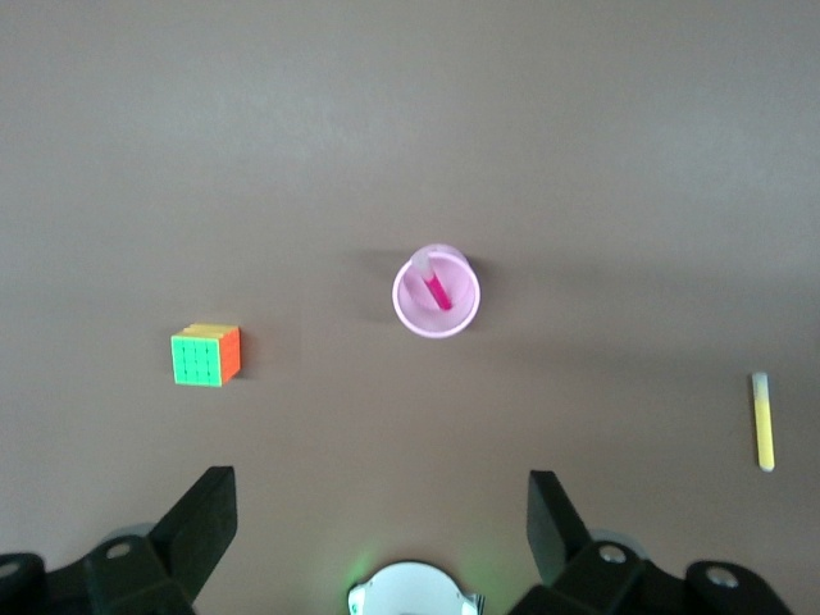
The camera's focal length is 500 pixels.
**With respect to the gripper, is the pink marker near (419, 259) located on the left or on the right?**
Right!

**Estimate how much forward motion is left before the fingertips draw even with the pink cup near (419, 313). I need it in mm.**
417 mm.

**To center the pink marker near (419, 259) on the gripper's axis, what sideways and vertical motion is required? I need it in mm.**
Move the gripper 16 mm right and 86 mm up.

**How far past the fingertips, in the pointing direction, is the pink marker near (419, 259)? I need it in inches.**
13.4 in.

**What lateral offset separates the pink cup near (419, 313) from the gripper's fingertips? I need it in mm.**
That's 17 mm right.

